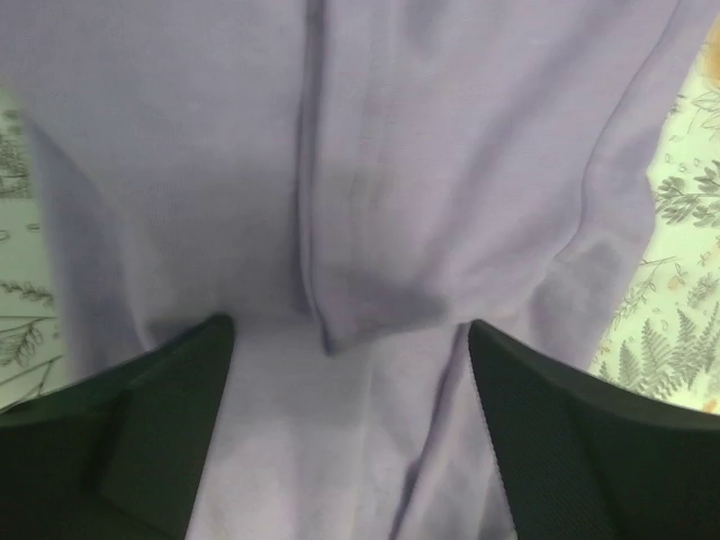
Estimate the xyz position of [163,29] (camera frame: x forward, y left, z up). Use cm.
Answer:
(11.7, 5.0, 6.5)

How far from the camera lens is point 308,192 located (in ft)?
0.478

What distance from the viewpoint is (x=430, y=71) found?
14.7 cm

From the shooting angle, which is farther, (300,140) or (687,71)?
(687,71)

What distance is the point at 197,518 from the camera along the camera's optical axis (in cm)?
18.7

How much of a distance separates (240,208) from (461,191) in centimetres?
8.6

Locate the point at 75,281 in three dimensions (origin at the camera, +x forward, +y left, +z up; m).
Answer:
(0.132, 0.083, -0.002)

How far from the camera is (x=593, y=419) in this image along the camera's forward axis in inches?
2.84

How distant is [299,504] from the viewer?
0.208 meters

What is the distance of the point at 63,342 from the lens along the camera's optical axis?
13.7cm

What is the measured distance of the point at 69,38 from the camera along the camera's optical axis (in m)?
0.110

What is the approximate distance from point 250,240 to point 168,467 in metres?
0.074

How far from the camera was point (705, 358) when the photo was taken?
1.036 feet

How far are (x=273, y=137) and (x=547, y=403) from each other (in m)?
0.106

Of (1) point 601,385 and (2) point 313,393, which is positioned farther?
(2) point 313,393

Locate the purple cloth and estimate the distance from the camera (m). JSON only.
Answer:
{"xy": [450, 169], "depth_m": 0.168}

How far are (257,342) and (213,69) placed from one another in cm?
9.3
